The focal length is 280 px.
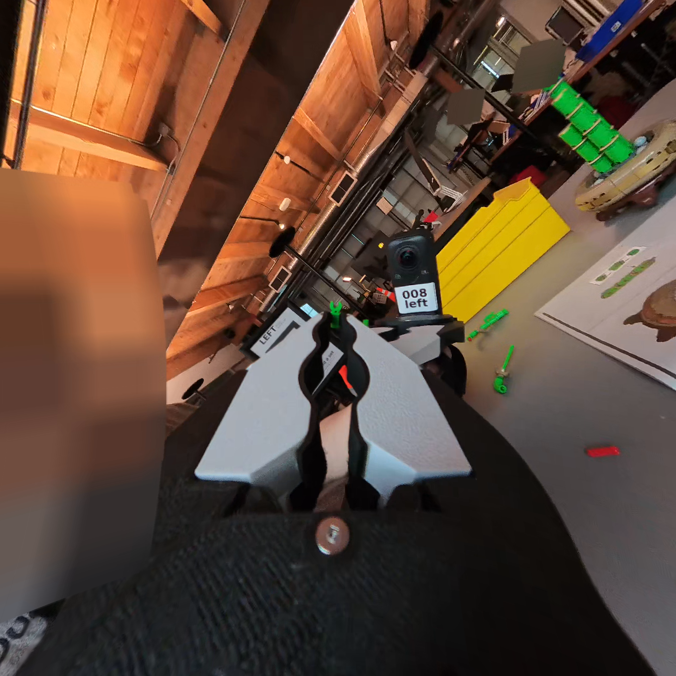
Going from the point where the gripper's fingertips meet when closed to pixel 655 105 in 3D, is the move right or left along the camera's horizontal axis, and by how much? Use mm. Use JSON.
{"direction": "right", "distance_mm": 559}

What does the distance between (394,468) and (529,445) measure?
0.216 meters

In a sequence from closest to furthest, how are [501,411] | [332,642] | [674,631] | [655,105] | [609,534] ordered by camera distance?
[332,642] → [674,631] → [609,534] → [501,411] → [655,105]

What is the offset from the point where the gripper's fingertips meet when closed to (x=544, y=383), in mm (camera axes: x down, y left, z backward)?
(55, -188, -103)

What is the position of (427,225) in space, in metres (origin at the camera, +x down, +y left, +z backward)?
(-0.740, -0.585, -1.859)

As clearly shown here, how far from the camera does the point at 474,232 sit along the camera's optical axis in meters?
0.624

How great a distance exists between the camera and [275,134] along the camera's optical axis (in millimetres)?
2633

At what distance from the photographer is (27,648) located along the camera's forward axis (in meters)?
0.208

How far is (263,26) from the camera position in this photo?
236.6 cm

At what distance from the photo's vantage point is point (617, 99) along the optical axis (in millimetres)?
2648

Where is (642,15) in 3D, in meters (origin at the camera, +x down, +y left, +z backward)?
(-1.684, -1.590, -1.480)

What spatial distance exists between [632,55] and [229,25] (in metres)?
2.998

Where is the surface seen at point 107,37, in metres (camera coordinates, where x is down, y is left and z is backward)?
(-2.152, 1.651, -2.031)

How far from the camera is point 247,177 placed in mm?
2816

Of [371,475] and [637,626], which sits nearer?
[371,475]

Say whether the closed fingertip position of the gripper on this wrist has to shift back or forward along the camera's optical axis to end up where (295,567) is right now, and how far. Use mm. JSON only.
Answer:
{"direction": "back", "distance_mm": 107}

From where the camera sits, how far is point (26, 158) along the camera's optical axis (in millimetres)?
2103

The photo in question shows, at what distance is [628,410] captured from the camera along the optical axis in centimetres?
18.1

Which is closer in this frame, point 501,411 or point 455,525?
point 455,525

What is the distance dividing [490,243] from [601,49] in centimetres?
267.0

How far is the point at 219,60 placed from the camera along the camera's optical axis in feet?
8.256

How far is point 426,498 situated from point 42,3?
255.0cm

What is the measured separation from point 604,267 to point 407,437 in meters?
0.364

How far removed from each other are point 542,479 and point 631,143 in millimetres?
396

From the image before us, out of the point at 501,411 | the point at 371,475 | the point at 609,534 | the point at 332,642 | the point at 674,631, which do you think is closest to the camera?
the point at 332,642

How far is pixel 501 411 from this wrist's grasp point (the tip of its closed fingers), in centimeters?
22.0

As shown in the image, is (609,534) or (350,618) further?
(609,534)
